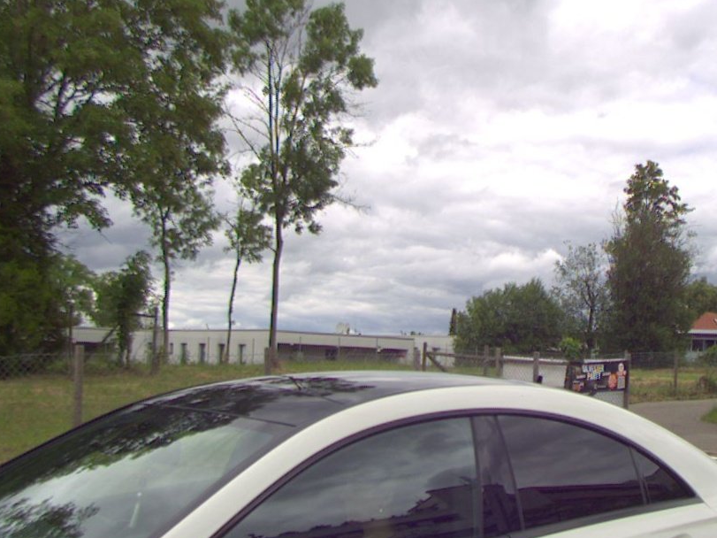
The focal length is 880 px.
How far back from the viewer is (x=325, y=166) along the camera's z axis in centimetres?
3231

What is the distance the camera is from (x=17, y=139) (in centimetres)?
2414

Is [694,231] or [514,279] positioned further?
[694,231]

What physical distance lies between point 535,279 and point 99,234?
3704 cm

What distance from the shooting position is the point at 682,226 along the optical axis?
212ft

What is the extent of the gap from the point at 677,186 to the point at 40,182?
48615mm

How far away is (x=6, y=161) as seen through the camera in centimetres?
2691

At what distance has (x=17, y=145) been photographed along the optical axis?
946 inches

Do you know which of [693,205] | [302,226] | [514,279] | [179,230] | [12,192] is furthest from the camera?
[693,205]

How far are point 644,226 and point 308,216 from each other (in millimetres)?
32971

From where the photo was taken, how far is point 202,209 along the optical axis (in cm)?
3962

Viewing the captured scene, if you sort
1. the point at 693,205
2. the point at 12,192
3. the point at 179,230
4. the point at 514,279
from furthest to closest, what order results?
the point at 693,205
the point at 514,279
the point at 179,230
the point at 12,192

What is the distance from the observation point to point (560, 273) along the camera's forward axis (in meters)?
60.1

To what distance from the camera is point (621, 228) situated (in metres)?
60.5

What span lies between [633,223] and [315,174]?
32.8m

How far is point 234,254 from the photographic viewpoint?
42007 millimetres

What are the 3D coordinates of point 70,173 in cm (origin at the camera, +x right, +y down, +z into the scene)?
(-879, -275, 2867)

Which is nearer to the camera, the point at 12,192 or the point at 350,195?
the point at 12,192

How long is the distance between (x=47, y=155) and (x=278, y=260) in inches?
406

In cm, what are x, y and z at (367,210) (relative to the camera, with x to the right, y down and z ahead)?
(44, -217, 3478)

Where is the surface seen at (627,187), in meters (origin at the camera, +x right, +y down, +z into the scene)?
(19.89, -5.80, 63.59)

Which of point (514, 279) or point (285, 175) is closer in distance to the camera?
point (285, 175)

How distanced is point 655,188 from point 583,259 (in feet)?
29.1
